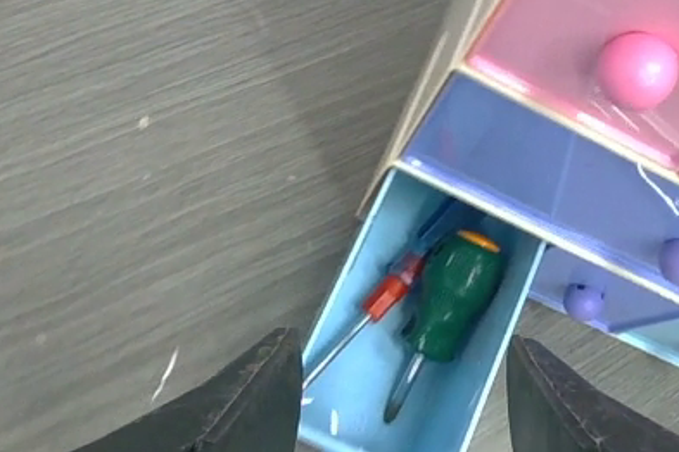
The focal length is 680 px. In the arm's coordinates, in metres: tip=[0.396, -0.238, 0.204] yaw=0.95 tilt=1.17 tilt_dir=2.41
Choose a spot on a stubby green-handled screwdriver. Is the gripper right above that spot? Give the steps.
Stubby green-handled screwdriver: pixel (451, 304)
Where the gripper would land: (307, 406)
Offset right in the picture: about 0.057 m
Offset up in the picture: about 0.044 m
Picture right, in the arm's axes = (cos(yaw), sin(yaw)) = (cos(0.95), sin(0.95)) = (0.582, 0.813)
Picture up, in the arm's axes = (-sin(yaw), cos(yaw)) = (-0.813, 0.582)
Move = offset right * picture right + offset up * picture up = 0.057 * (0.582, 0.813) + 0.044 * (-0.813, 0.582) = (-0.003, 0.072) m
New position = tip + move = (0.396, -0.238) + (-0.003, 0.072) = (0.393, -0.166) m
Length of the move = sqrt((-0.003)^2 + 0.072^2) = 0.072 m
Lined up (within 0.02 m)? 0.072 >= 0.02, so no
